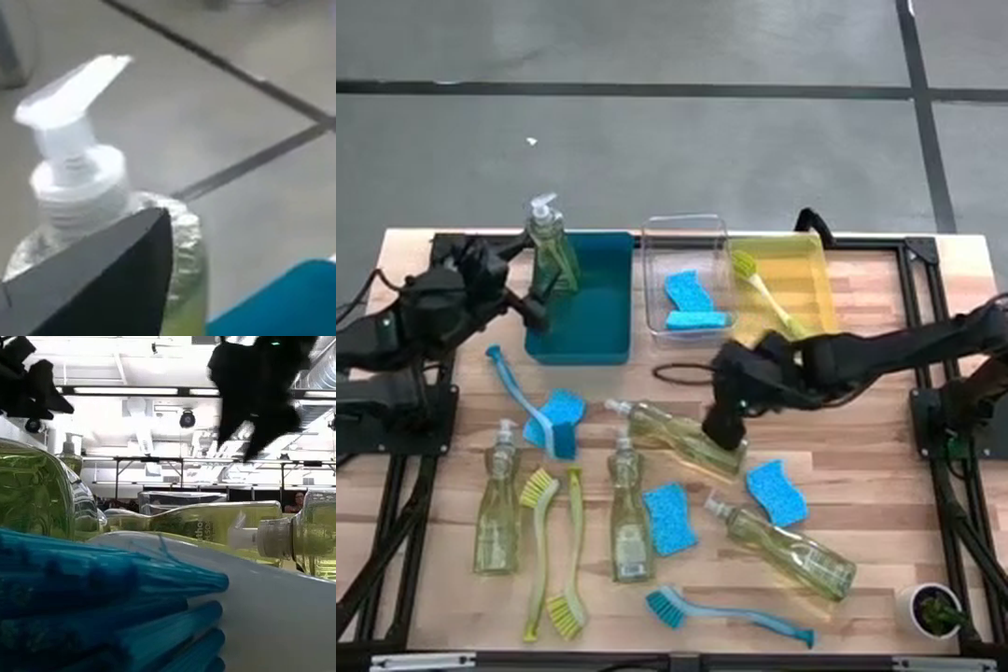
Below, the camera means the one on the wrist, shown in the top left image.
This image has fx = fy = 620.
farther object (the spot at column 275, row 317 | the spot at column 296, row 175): spot at column 296, row 175
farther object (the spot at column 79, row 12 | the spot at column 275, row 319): spot at column 79, row 12
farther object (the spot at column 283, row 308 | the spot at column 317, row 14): spot at column 317, row 14
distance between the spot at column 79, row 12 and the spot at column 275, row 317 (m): 3.7
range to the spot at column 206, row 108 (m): 2.6
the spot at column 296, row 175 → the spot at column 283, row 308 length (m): 1.8
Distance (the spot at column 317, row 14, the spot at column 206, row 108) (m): 1.1
